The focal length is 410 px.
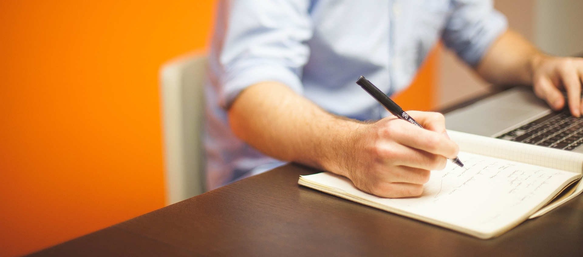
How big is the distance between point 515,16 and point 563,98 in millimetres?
1770

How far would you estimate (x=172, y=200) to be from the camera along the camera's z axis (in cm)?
89

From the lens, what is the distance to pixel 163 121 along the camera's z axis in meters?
0.90

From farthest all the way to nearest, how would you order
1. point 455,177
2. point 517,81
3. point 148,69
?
point 148,69 > point 517,81 > point 455,177

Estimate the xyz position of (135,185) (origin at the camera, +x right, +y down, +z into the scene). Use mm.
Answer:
(-569, 206, 1509)

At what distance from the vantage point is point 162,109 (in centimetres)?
89

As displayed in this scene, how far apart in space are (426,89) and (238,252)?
2.53m

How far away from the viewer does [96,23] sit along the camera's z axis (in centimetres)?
129

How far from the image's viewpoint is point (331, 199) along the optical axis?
18.0 inches

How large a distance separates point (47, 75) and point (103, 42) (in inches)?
7.6

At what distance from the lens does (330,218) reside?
411 mm

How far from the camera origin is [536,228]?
386 millimetres

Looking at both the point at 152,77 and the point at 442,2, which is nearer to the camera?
the point at 442,2

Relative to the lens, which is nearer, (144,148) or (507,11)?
(144,148)

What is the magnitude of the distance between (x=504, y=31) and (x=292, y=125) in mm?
866

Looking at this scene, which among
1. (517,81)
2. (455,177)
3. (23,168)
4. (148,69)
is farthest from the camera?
(148,69)

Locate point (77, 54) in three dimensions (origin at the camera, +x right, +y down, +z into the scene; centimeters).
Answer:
(-65, -23, 126)

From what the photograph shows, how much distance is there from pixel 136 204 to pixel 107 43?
584 millimetres

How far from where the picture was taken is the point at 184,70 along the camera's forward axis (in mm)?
870

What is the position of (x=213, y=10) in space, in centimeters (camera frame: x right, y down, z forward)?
(-30, -45, 158)

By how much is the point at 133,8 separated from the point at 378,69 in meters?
0.87

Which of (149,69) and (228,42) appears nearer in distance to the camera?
(228,42)

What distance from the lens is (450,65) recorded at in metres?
2.64
